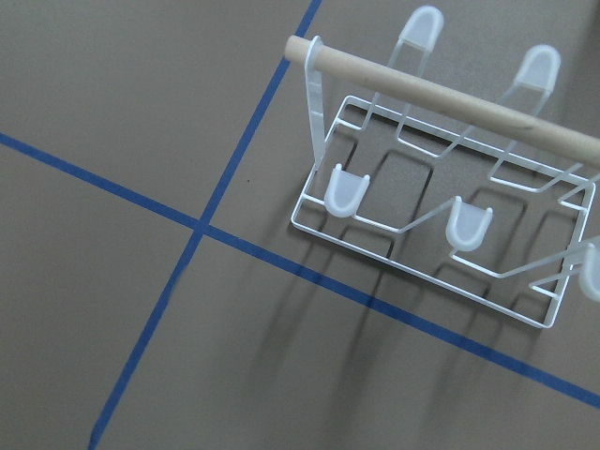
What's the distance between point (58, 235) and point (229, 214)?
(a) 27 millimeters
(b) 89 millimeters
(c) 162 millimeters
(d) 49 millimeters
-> c
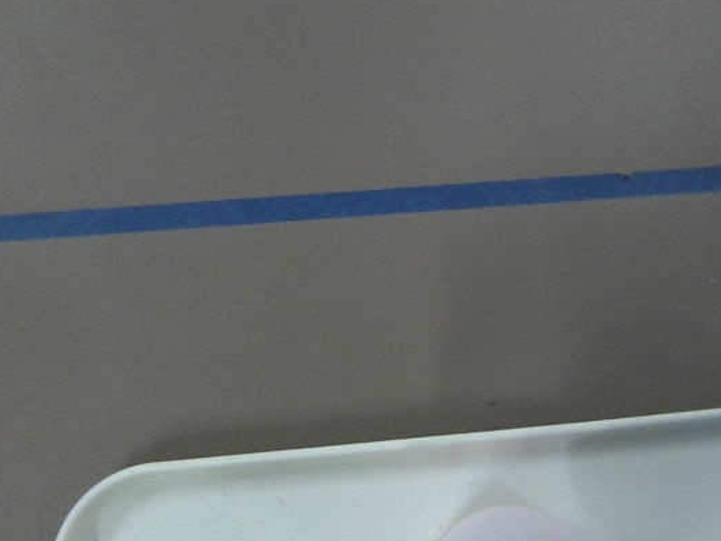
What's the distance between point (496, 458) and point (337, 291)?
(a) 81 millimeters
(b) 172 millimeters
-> a
